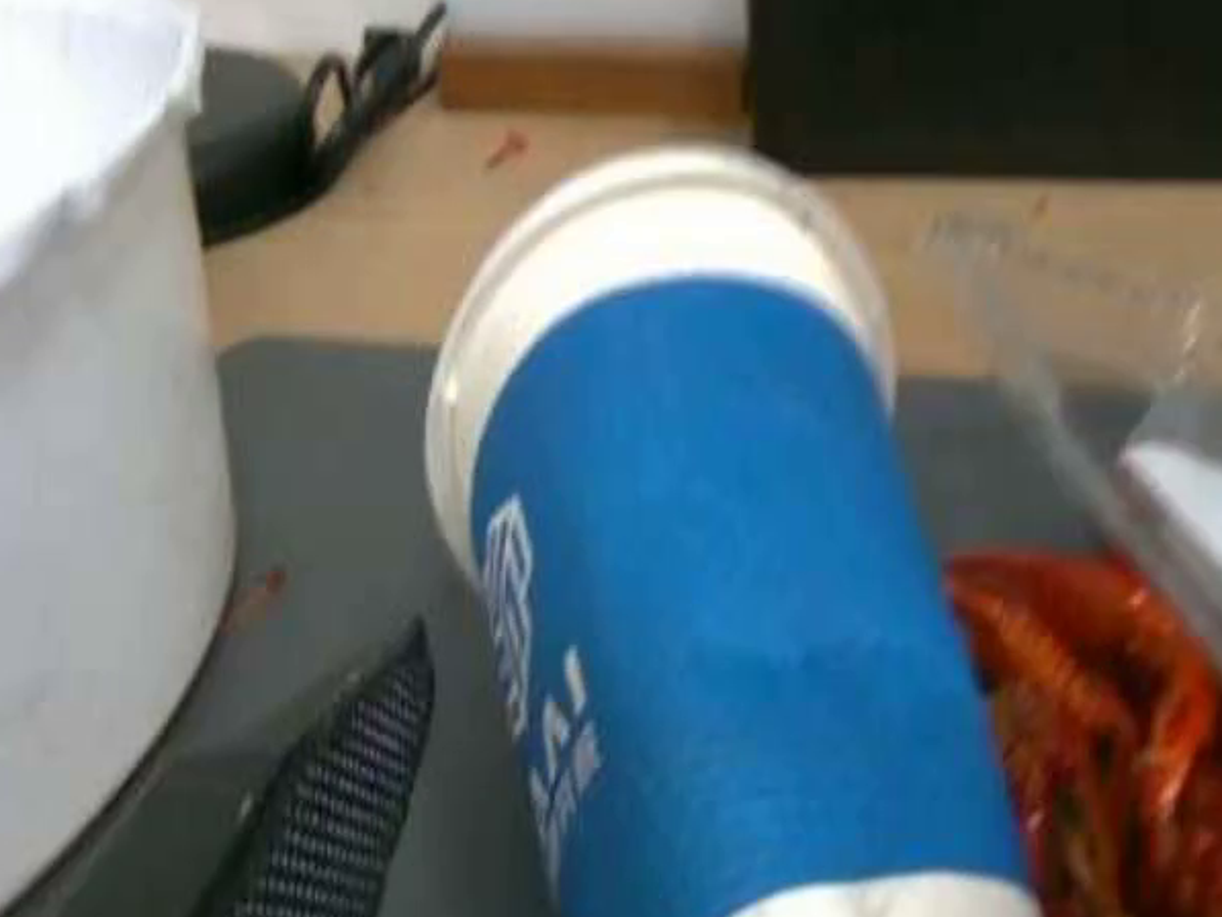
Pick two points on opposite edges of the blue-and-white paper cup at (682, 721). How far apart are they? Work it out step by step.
Physical size ≈ 6.3 cm
Edges: (522, 762), (964, 649)
Size in pixels = sqrt((964 - 522)^2 + (762 - 649)^2) = 456 px
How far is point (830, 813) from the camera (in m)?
0.115
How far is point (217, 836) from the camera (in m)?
0.082
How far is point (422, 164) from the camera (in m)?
0.436
